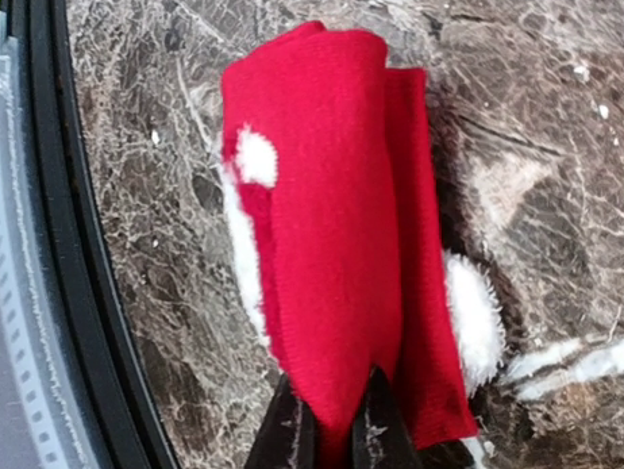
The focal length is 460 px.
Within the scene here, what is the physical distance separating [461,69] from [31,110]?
0.22 meters

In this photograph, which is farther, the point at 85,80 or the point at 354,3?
the point at 85,80

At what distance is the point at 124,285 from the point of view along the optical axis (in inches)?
5.89

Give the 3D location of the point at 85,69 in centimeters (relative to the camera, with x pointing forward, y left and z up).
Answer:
(17.2, 9.6, 6.9)

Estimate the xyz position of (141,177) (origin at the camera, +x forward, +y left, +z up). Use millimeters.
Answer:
(144, 56, 18)

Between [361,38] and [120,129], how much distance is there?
11.1 centimetres

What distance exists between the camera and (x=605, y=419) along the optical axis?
0.229 ft

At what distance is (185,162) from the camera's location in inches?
5.19

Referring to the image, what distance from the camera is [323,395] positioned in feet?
0.22

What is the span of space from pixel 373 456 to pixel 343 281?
0.03m

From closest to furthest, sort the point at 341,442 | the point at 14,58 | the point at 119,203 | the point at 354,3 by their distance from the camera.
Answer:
the point at 341,442
the point at 354,3
the point at 119,203
the point at 14,58

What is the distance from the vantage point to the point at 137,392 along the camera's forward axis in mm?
147

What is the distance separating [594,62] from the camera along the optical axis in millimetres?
71

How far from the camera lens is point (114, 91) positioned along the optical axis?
15.7cm

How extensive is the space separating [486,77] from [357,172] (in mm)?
37

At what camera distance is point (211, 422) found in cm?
12.6

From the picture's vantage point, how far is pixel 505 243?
0.08m

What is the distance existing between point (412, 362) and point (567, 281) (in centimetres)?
3.3

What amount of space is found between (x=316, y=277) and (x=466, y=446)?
0.05 metres

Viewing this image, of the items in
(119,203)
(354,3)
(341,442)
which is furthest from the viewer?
(119,203)

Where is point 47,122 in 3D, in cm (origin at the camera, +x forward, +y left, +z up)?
(19.0, 12.5, 5.2)

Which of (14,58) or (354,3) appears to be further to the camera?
(14,58)

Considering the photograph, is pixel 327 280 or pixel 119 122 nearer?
pixel 327 280
